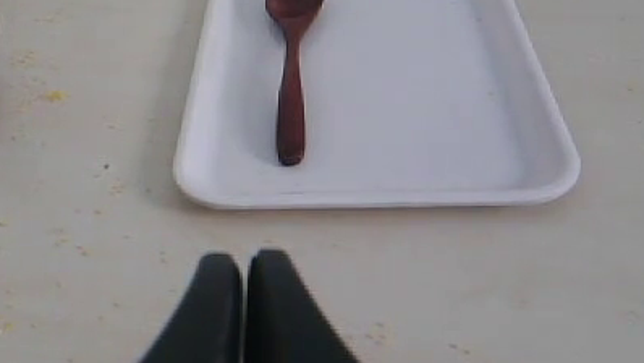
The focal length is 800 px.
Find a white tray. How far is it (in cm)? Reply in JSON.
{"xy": [434, 109], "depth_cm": 44.0}
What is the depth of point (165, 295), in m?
0.349
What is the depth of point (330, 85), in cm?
46.6
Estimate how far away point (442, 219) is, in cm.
37.2
